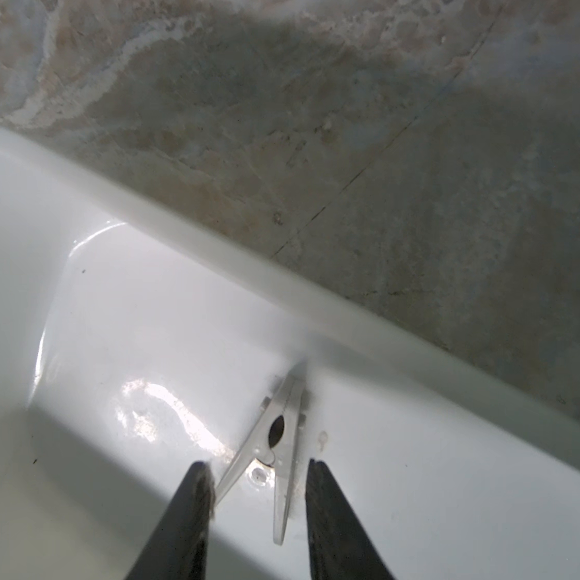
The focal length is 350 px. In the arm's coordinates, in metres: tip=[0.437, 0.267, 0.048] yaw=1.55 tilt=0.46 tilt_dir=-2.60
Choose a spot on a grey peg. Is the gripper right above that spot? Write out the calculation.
Grey peg: at (274, 434)
Spot straight below the gripper: (273, 428)
Gap right in the picture ~ 0.000 m
Gap up in the picture ~ -0.003 m
Picture right, in the arm's axes = (cos(yaw), sin(yaw)) = (cos(1.55), sin(1.55)) = (0.021, 1.000)
Picture up, in the arm's axes = (-sin(yaw), cos(yaw)) = (-1.000, 0.021)
Move = gap right * picture right + gap up * picture up = 0.000 * (0.021, 1.000) + (-0.003) * (-1.000, 0.021) = (0.003, 0.000) m
Target = tip + move = (0.437, 0.267) + (0.003, 0.000) = (0.440, 0.267) m
Distance to move = sqrt(0.003**2 + 0.000**2) = 0.003 m
Lined up (within 0.02 m)? 0.003 < 0.02, so yes
